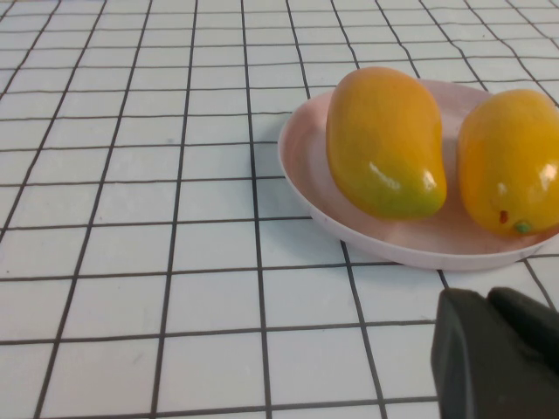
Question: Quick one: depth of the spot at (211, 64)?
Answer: 465 mm

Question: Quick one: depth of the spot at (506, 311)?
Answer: 99 mm

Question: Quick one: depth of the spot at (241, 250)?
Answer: 297 mm

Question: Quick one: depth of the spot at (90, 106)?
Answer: 409 mm

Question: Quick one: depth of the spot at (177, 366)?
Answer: 243 mm

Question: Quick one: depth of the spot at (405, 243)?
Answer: 299 mm

